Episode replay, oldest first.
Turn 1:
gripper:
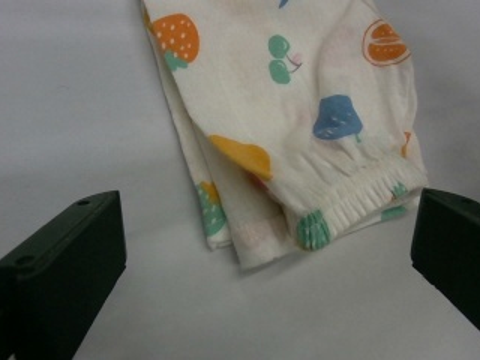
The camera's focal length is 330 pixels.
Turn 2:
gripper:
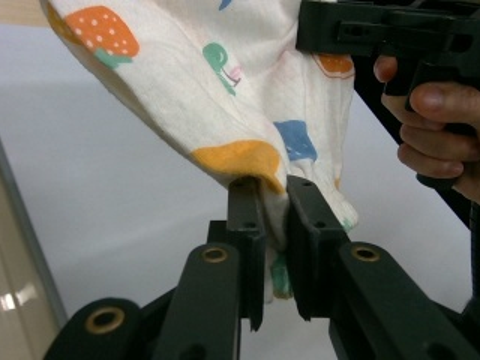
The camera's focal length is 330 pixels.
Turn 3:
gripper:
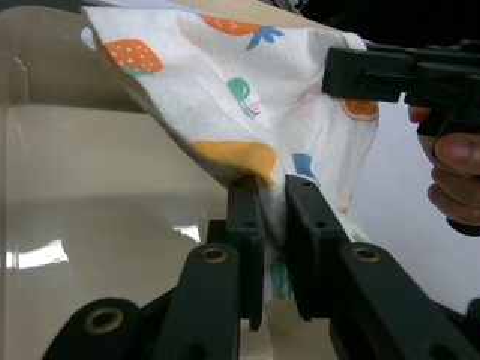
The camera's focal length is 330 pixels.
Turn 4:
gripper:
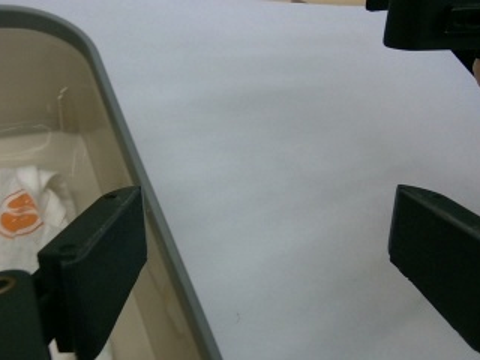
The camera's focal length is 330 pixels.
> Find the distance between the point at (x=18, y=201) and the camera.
Around 168 millimeters.
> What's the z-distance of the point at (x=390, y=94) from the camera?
That's 438 millimeters.
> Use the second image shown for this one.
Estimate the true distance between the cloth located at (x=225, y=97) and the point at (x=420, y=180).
approx 176 millimeters
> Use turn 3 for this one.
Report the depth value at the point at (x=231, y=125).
Depth: 110 millimeters.
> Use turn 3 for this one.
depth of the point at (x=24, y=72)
Around 221 millimeters.
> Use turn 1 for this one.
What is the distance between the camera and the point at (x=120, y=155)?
The point at (x=120, y=155) sits about 128 millimeters away.
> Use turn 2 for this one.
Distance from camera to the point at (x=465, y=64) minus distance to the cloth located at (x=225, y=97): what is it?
About 41 millimeters further away.
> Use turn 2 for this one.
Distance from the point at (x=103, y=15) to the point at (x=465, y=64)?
Approximately 158 millimeters.
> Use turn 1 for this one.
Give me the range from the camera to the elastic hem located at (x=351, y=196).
The elastic hem located at (x=351, y=196) sits about 142 millimeters away.
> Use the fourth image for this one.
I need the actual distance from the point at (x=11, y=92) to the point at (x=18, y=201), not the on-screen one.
Looks like 84 millimeters.
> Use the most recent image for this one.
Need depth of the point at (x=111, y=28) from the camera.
Maybe 319 millimeters.
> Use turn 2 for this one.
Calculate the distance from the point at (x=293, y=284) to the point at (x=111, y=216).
Roughly 218 millimeters.
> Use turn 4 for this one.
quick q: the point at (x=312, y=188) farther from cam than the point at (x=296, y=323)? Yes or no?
yes
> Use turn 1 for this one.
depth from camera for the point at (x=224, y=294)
Roughly 132 millimeters from the viewpoint.
